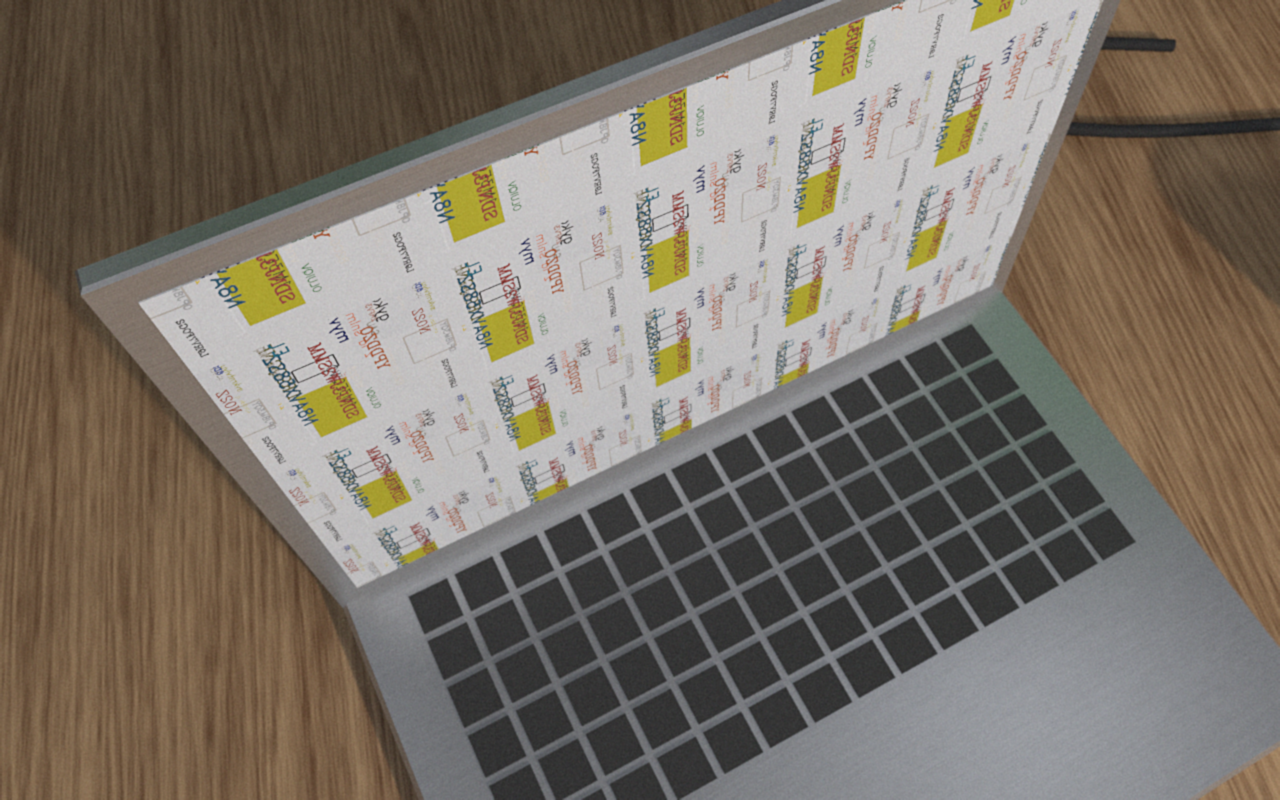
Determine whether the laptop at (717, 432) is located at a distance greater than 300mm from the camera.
Yes
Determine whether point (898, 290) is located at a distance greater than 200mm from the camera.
Yes
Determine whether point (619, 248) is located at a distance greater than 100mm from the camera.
Yes
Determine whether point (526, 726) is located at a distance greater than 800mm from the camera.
No
